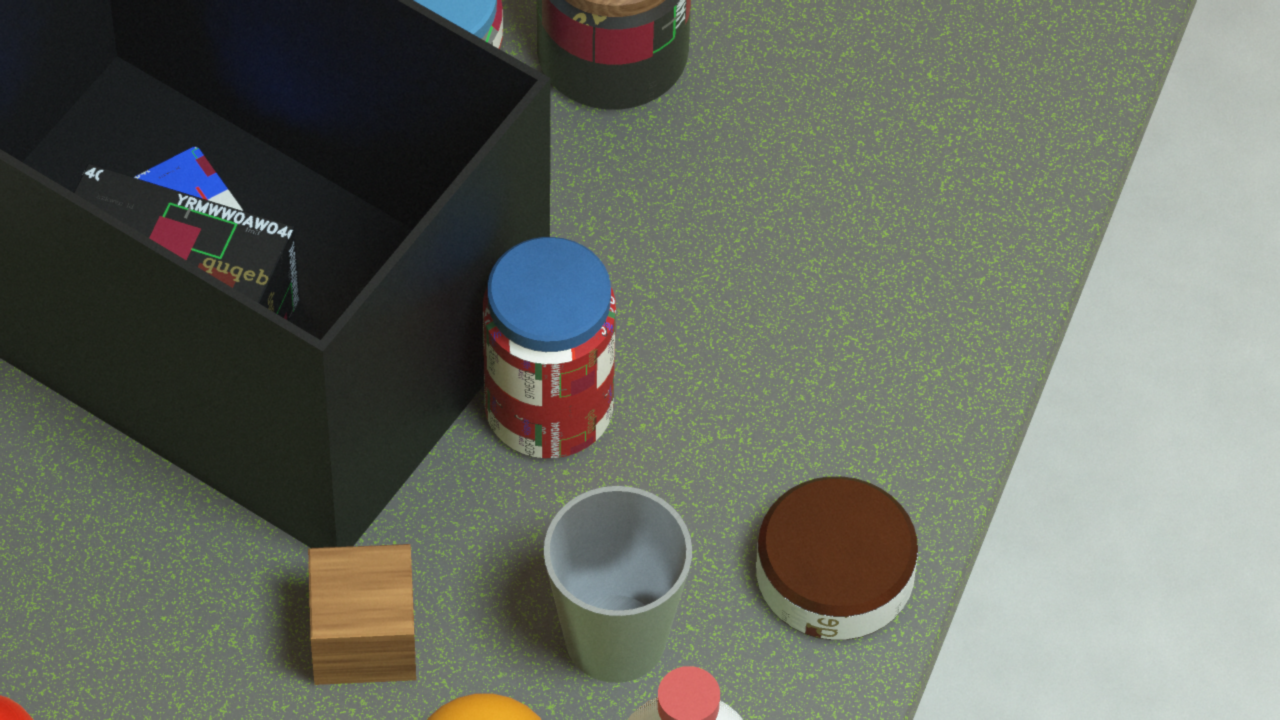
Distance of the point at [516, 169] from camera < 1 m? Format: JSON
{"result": false}

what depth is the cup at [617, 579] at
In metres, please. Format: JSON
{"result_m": 2.62}

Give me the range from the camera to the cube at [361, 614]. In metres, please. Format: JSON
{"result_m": 2.57}

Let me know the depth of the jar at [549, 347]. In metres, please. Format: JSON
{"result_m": 2.58}

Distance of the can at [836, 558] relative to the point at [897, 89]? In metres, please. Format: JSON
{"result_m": 0.33}

